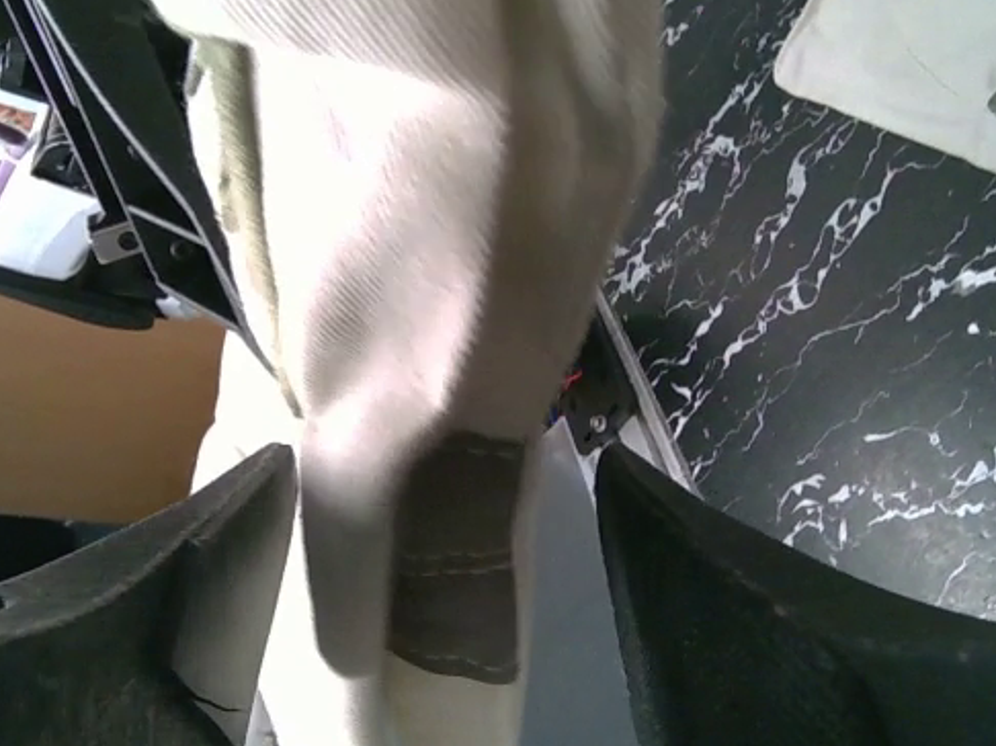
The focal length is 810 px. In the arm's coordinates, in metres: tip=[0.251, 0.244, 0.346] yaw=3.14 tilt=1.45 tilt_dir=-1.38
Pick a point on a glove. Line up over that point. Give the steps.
Glove: at (421, 158)
Where the gripper would land: right of the picture
Offset right in the picture ≈ 0.072 m (as if seen from straight overhead; perspective puts the point's pixel left of the landing spot)
Offset up in the picture ≈ -0.003 m
Picture right, in the arm's axes = (cos(yaw), sin(yaw)) = (cos(3.14), sin(3.14)) = (-1.000, 0.002)
Picture up, in the arm's axes = (-sin(yaw), cos(yaw)) = (-0.002, -1.000)
Move = offset right × picture right + offset up × picture up = 0.072 × (-1.000, 0.002) + (-0.003) × (-0.002, -1.000) = (-0.072, 0.003) m
Goal = tip + move = (0.251, 0.244) + (-0.072, 0.003) = (0.179, 0.247) m
Distance to move = √((-0.072)² + 0.003²) = 0.072 m
Lined up to begin with (within 0.02 m)? 0.072 ≥ 0.02, so no
